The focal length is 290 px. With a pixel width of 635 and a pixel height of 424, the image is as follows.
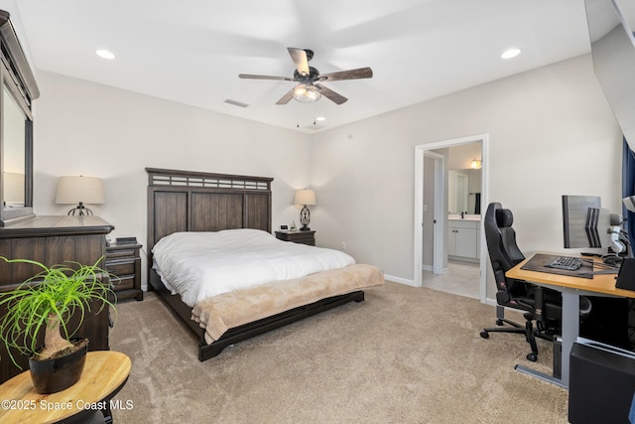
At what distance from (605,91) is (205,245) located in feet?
13.0

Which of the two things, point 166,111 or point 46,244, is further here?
point 166,111

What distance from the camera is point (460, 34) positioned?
256cm

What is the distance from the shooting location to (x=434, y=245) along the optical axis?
5.32 metres

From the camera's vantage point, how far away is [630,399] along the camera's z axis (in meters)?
1.39

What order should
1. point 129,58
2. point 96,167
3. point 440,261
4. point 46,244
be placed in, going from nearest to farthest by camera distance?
1. point 46,244
2. point 129,58
3. point 96,167
4. point 440,261

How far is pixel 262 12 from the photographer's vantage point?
2.29 meters

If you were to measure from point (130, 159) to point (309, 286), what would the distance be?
10.2 ft

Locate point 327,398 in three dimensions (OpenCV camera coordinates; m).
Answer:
(0.07, 1.19, 1.83)

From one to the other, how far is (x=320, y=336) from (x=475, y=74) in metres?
3.35

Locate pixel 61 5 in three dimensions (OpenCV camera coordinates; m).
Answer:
(-2.01, -1.62, 2.25)

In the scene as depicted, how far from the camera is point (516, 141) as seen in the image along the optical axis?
3.32 meters

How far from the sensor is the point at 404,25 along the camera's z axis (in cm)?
245

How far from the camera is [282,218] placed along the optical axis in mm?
5602

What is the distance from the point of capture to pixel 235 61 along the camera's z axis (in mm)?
3057

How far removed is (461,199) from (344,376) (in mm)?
5800

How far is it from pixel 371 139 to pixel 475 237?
309 centimetres

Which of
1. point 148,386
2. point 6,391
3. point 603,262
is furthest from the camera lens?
point 603,262

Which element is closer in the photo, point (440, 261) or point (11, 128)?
point (11, 128)

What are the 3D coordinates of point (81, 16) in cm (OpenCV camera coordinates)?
(-196, -162, 238)

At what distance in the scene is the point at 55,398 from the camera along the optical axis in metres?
0.99

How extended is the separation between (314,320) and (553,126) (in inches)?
129

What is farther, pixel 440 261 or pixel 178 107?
pixel 440 261
